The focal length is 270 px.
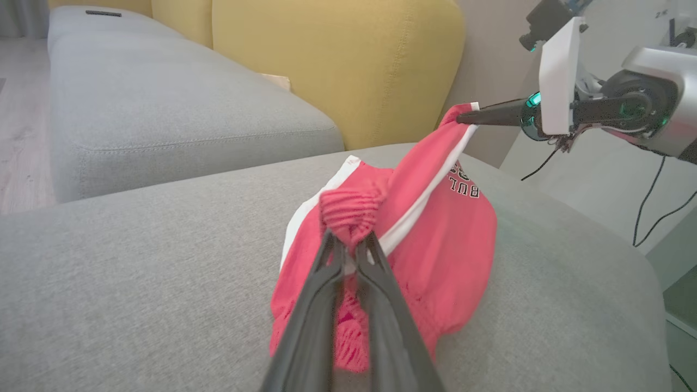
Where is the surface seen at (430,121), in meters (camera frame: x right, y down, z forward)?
(0.249, -0.264, 0.805)

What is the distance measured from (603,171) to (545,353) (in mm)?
898

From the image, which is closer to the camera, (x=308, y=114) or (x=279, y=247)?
(x=279, y=247)

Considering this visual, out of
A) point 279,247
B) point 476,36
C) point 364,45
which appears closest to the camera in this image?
point 279,247

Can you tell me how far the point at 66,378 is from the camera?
4.79 inches

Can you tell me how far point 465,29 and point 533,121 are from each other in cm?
65.3

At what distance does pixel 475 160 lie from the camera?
570mm

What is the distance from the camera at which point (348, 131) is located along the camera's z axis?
0.739 m

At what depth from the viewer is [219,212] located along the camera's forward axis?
25.0cm

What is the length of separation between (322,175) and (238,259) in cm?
18.1

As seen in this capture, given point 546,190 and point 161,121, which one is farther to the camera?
point 546,190

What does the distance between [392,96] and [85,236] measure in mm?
627

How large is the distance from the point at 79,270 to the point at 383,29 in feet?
2.191

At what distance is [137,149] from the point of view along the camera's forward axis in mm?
406

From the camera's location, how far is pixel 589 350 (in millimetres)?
217

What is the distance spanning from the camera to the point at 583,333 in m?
0.229

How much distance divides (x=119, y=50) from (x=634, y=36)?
1.427m

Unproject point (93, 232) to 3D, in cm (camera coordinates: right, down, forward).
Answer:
(-20.4, 2.0, 20.5)

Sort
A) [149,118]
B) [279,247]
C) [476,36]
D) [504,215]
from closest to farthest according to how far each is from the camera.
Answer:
[279,247] → [504,215] → [149,118] → [476,36]

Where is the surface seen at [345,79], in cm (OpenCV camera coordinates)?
(-0.8, -34.0, 69.8)

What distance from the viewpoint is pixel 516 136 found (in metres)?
0.936

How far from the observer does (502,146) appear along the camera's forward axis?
2.829 feet

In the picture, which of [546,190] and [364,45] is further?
[546,190]
